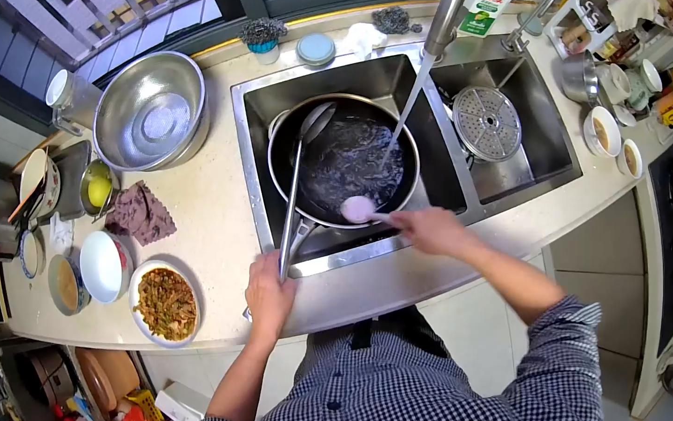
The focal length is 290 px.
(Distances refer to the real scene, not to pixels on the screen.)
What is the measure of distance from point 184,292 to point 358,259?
0.33m

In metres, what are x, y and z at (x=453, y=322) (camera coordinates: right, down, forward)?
(0.565, 0.560, 1.244)

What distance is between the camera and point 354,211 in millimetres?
558

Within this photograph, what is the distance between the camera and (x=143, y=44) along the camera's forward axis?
54.0 cm

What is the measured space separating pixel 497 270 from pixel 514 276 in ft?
0.09

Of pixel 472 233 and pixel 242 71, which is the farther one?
pixel 242 71

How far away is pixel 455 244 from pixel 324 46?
0.46 metres

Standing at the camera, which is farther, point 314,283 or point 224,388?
point 314,283

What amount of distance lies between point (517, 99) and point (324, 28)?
564mm

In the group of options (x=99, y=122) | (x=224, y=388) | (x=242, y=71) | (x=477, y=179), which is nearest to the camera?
(x=224, y=388)

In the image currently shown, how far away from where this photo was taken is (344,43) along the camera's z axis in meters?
0.53

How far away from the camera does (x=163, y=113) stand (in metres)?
0.48

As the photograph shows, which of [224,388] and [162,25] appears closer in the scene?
[224,388]

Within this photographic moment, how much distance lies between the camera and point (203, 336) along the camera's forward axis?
1.549ft

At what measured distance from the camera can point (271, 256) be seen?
450 mm

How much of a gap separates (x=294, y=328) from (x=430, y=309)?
3.206ft

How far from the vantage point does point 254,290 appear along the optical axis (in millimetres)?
413

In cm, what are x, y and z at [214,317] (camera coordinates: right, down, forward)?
(-23.0, 20.8, 48.5)

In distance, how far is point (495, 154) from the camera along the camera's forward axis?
0.61m

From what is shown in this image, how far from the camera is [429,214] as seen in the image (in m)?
0.39

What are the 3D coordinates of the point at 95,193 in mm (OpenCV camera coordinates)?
(-533, -21, 470)

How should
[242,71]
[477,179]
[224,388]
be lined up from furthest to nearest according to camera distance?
[477,179]
[242,71]
[224,388]

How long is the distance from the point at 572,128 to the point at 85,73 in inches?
54.29
